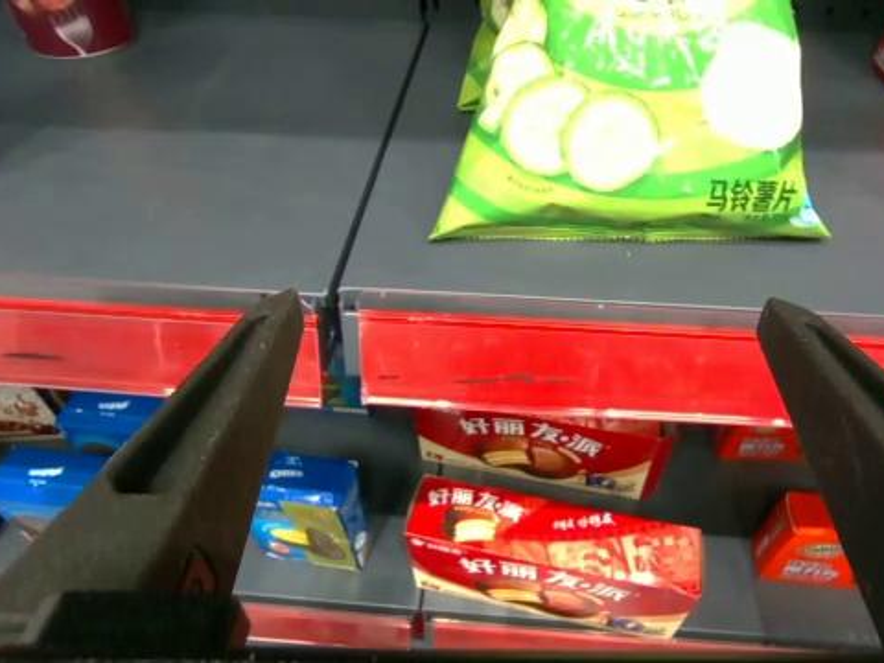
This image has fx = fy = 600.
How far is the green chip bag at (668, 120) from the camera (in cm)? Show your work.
True span ≈ 13.3 cm
Edge pixels: (476, 120), (802, 120)
Span in pixels = 802 - 476 = 326 px
Depth = focal length · true span / span in pixels = 600 · 13.3 / 326 = 24.5 cm
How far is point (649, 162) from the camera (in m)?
0.244
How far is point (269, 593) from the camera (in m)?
0.581
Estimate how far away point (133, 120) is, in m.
0.350
